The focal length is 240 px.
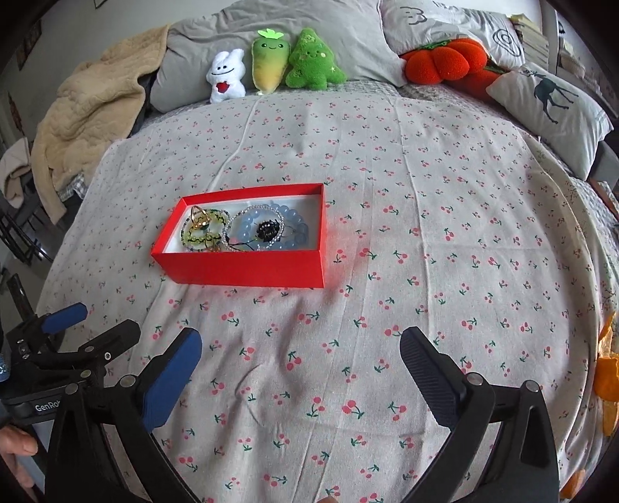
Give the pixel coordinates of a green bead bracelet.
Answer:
(203, 236)

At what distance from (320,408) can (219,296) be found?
151 mm

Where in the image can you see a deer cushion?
(549, 108)

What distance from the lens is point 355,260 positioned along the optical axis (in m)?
0.24

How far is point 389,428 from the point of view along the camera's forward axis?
14.3 centimetres

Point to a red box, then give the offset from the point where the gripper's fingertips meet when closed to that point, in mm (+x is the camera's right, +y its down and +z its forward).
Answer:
(248, 269), offset (-52, -29, 89)

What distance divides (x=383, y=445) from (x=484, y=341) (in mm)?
133

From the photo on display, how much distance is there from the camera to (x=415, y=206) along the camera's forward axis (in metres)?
0.27

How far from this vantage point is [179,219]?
0.861 feet

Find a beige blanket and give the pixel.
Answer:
(93, 105)

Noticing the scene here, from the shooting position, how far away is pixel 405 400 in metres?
0.16

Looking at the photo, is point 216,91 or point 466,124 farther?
point 216,91

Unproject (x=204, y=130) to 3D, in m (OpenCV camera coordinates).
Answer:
(-0.219, -0.293, 0.441)

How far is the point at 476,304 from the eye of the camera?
0.19m

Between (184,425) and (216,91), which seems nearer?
(184,425)

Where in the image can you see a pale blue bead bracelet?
(288, 228)

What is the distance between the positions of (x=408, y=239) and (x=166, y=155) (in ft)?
1.71

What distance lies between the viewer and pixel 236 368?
19.4cm

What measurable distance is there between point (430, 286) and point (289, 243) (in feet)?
0.47

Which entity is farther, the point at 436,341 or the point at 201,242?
the point at 201,242

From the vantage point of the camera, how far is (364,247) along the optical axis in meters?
0.25

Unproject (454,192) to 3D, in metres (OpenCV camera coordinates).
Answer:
(0.217, -0.098, 0.279)
